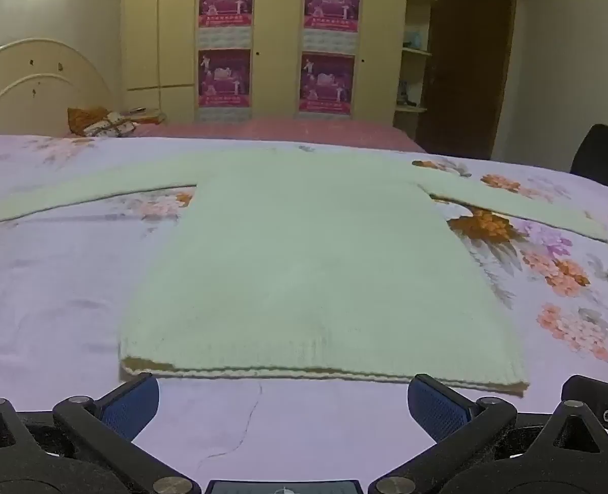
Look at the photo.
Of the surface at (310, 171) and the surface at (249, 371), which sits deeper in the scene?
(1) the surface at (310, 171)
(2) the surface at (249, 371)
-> (1)
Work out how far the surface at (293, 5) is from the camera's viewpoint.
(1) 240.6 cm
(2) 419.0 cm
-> (1)
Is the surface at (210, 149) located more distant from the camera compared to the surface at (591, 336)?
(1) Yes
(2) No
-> (1)
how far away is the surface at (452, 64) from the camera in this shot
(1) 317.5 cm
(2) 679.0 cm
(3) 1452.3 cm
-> (1)
